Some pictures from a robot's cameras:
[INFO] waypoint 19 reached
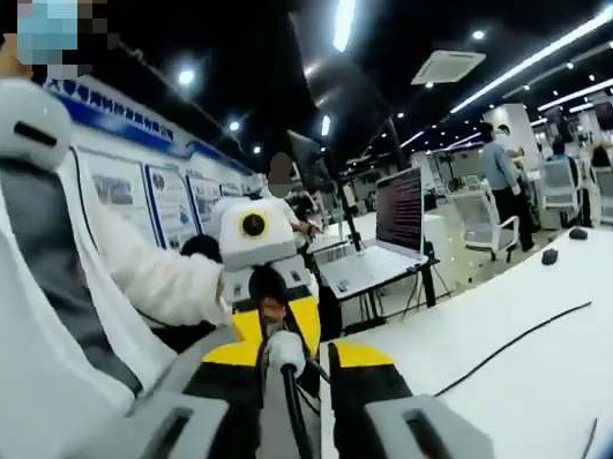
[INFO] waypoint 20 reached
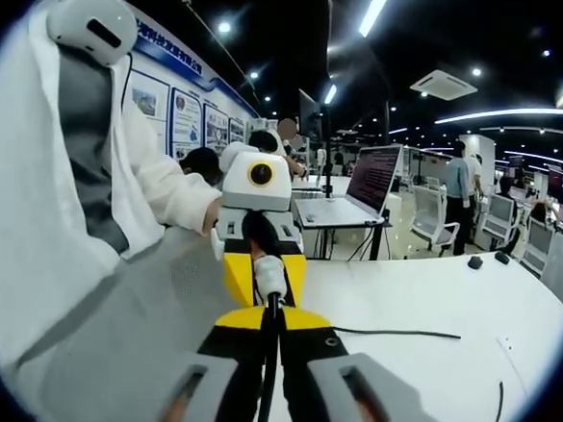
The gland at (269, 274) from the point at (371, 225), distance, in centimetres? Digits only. 51.6
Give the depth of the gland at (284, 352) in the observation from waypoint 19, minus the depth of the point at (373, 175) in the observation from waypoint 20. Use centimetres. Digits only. -54.6
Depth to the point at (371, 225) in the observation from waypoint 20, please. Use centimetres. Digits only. 57.1
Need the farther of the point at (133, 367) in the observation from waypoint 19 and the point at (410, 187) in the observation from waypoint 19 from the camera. point at (410, 187) in the observation from waypoint 19
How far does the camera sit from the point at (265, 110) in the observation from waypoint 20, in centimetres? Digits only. 485.7
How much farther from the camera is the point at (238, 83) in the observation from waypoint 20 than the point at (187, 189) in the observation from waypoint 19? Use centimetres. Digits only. 78.8
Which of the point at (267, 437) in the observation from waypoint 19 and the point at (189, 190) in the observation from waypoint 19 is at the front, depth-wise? point at (267, 437) in the observation from waypoint 19
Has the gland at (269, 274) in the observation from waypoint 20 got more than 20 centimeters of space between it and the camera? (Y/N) N
